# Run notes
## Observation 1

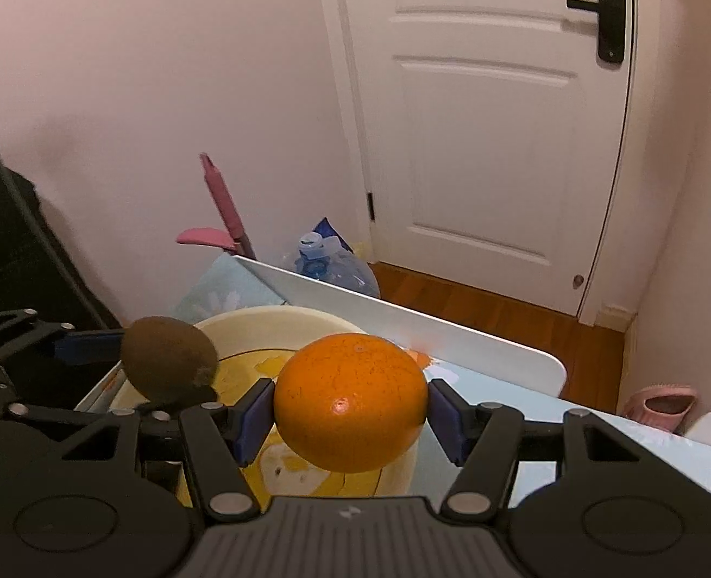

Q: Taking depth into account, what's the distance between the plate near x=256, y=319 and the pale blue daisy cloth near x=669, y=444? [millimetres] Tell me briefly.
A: Estimated: 302 millimetres.
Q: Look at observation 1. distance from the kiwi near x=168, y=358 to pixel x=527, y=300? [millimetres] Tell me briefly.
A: Looks like 1299 millimetres.
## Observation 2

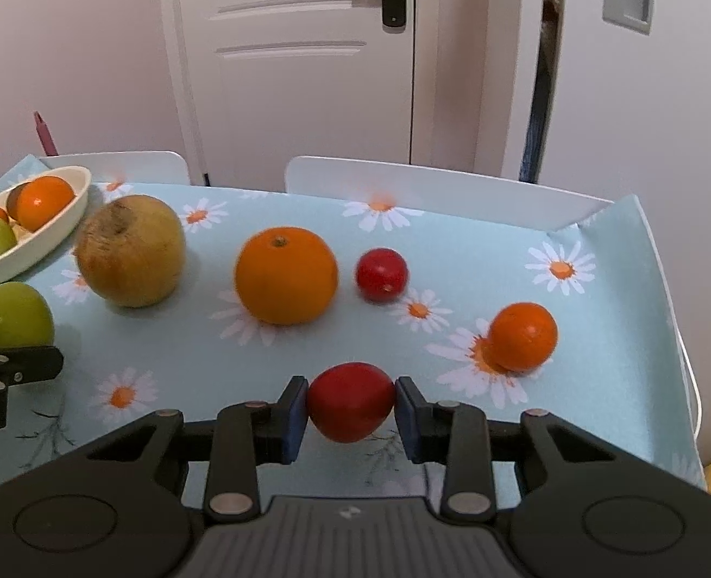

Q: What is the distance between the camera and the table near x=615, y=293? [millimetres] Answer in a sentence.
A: I'd estimate 220 millimetres.
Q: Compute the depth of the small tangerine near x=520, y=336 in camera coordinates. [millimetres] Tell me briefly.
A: Approximately 182 millimetres.
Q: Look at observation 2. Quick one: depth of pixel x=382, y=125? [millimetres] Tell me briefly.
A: Maybe 1133 millimetres.
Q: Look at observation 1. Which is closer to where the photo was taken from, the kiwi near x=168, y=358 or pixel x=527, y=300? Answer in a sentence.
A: The kiwi near x=168, y=358 is closer to the camera.
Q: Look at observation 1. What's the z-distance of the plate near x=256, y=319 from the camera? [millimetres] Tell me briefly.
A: Depth: 285 millimetres.
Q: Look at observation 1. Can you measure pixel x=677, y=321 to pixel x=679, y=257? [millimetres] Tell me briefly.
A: Looks like 174 millimetres.
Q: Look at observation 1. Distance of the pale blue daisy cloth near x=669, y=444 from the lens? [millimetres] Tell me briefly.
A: Looks like 189 millimetres.
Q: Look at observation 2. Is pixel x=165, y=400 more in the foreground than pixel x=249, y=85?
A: Yes.
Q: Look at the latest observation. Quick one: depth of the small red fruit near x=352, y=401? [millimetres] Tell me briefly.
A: About 126 millimetres.
